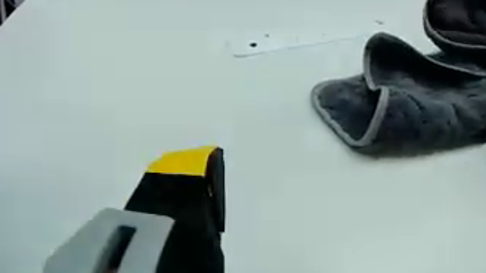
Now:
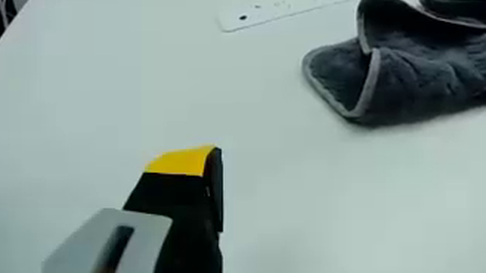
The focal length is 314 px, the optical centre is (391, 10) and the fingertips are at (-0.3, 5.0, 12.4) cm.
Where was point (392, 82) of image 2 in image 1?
[398, 117]
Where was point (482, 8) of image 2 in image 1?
[482, 56]
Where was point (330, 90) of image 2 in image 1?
[337, 121]
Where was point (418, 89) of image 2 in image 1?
[422, 124]
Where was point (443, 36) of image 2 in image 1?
[445, 79]
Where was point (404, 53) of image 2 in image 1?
[408, 92]
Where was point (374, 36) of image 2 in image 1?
[379, 74]
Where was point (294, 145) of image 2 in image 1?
[302, 168]
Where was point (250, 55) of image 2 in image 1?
[259, 81]
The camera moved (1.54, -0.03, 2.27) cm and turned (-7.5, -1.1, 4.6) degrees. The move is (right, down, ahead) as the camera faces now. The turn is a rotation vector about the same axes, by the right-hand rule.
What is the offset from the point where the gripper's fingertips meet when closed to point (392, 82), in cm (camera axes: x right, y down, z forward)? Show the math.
Same point in image 1: (398, 117)
Lens distortion: too large to triangulate
Depth ≈ 22.6 cm
Right of the camera = (x − centre x) × depth / focal length = (392 − 391) × 22.6 / 314 = 0.1 cm
Down from the camera = (y − centre y) × depth / focal length = (82 − 10) × 22.6 / 314 = 5.2 cm
From the fingertips = (right, down, depth) − fingertips = (0.1, 5.2, 22.6) − (-0.3, 5.0, 12.4) = (0.4, 0.2, 10.2) cm
Between the fingers? no
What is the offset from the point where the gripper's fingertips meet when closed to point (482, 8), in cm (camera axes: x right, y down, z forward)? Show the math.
Same point in image 1: (482, 56)
Lens distortion: small
With the camera's turn undone = (482, 56) rotated by (7.5, 1.1, -4.6) degrees = (489, 7)
Disparity in x = 489 − 482 = 7 px, too small to triangulate
Depth ≈ 34.4 cm
Right of the camera ≈ 10.3 cm
Down from the camera ≈ -0.3 cm
From the fingertips = (right, down, depth) − fingertips = (10.3, -0.3, 34.4) − (-0.3, 5.0, 12.4) = (10.6, -5.3, 22.0) cm
Between the fingers? no
